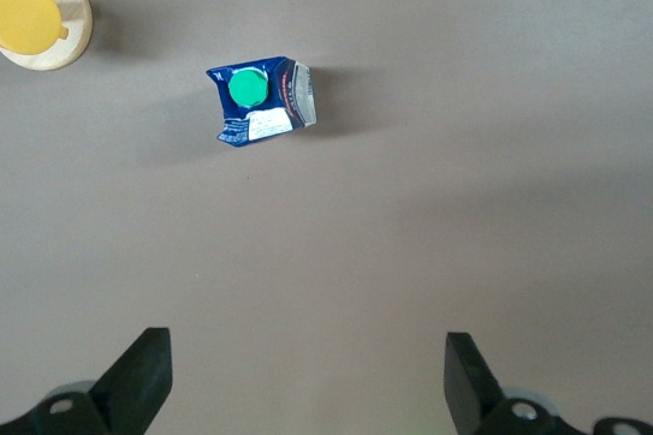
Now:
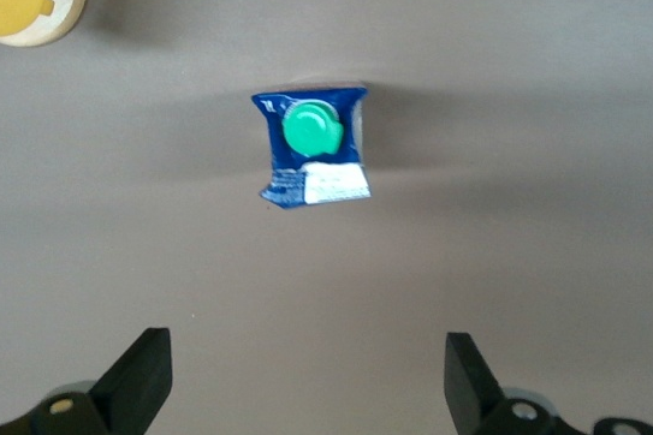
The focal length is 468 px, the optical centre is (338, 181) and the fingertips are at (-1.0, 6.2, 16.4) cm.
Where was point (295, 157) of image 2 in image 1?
[240, 110]
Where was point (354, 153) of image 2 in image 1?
[279, 100]
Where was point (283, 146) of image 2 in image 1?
[230, 102]
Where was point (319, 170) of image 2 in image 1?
[257, 116]
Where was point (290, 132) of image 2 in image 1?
[234, 92]
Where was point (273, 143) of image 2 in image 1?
[223, 101]
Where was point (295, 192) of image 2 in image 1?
[242, 134]
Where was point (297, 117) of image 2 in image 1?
[237, 80]
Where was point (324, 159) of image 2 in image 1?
[259, 107]
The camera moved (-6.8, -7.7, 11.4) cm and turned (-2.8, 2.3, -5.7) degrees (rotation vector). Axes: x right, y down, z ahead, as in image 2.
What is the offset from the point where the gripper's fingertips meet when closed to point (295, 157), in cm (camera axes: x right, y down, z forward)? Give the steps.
Match in image 1: (240, 110)
Lens distortion: small
With the camera's turn undone = (240, 110) rotated by (2.8, -2.3, 5.7) degrees = (228, 75)
Disparity in y = 75 - 157 = -82 px
Pixels from centre = 75 - 181 = -106 px
Depth = (focal length * move down - pixels from centre * move ahead) / disparity = (468 * (-7.7) - (-106) * 11.4) / (-82) = (-3603.6 - (-1208.4)) / (-82) = -2395.2 / (-82) = 29.2 cm
Right of the camera = (x - centre x) * depth / focal length = (295 - 338) * 29.2 / 468 = -2.7 cm
Down from the camera = (y - centre y) * depth / focal length = (157 - 181) * 29.2 / 468 = -1.5 cm
Offset = (right, down, depth) - fingertips = (-2.7, -1.5, 29.2) - (-1.0, 6.2, 16.4) = (-1.7, -7.7, 12.8) cm
Between the fingers? no
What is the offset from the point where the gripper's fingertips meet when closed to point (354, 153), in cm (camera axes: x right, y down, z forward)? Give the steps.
Match in image 1: (279, 100)
Lens distortion: small
With the camera's turn undone = (279, 100) rotated by (2.8, -2.3, 5.7) degrees = (269, 69)
Disparity in x = 269 - 354 = -85 px
Pixels from centre = 269 - 338 = -69 px
Depth = (focal length * move right - pixels from centre * move ahead) / disparity = (468 * (-6.8) - (-69) * 11.4) / (-85) = (-3182.4 - (-786.6)) / (-85) = -2395.8 / (-85) = 28.2 cm
Right of the camera = (x - centre x) * depth / focal length = (354 - 338) * 28.2 / 468 = 1.0 cm
Down from the camera = (y - centre y) * depth / focal length = (153 - 181) * 28.2 / 468 = -1.7 cm
Offset = (right, down, depth) - fingertips = (1.0, -1.7, 28.2) - (-1.0, 6.2, 16.4) = (2.0, -7.9, 11.8) cm
Between the fingers? no
